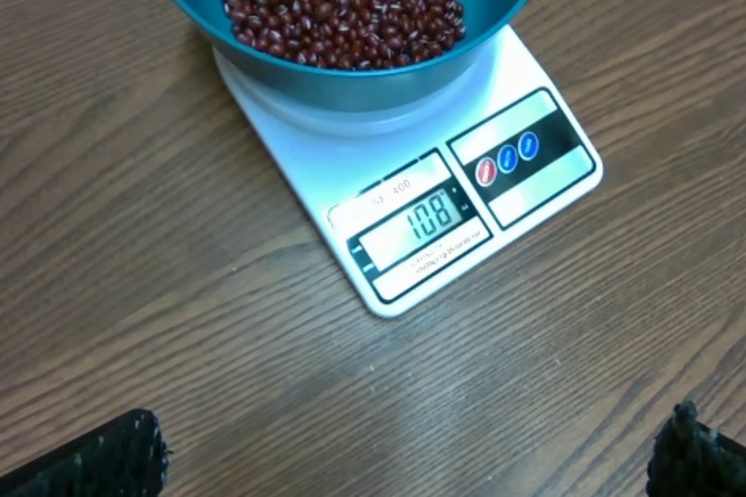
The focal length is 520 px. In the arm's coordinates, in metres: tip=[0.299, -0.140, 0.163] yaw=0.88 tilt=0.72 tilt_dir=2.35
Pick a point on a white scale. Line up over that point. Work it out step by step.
White scale: at (427, 179)
Where the gripper would land: (383, 410)
Gap right in the picture ≈ 0.018 m
Gap up in the picture ≈ 0.116 m
Picture right, in the arm's axes = (cos(yaw), sin(yaw)) = (cos(0.88), sin(0.88)) = (0.637, 0.771)
Picture up, in the arm's axes = (-sin(yaw), cos(yaw)) = (-0.771, 0.637)
Move = gap right * picture right + gap up * picture up = 0.018 * (0.637, 0.771) + 0.116 * (-0.771, 0.637) = (-0.078, 0.088) m
Target = tip + move = (0.299, -0.140) + (-0.078, 0.088) = (0.221, -0.052) m
Length of the move = sqrt((-0.078)^2 + 0.088^2) = 0.118 m
Already lined up (within 0.02 m)? 0.118 >= 0.02, so no
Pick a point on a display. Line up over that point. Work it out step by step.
Display: at (427, 217)
Where the gripper would land: (383, 410)
Gap right in the picture ≈ 0.019 m
Gap up in the picture ≈ 0.096 m
Picture right, in the arm's axes = (cos(yaw), sin(yaw)) = (cos(0.88), sin(0.88)) = (0.637, 0.771)
Picture up, in the arm's axes = (-sin(yaw), cos(yaw)) = (-0.771, 0.637)
Move = gap right * picture right + gap up * picture up = 0.019 * (0.637, 0.771) + 0.096 * (-0.771, 0.637) = (-0.062, 0.076) m
Target = tip + move = (0.299, -0.140) + (-0.062, 0.076) = (0.237, -0.064) m
Length of the move = sqrt((-0.062)^2 + 0.076^2) = 0.098 m
Already lined up (within 0.02 m)? 0.098 >= 0.02, so no
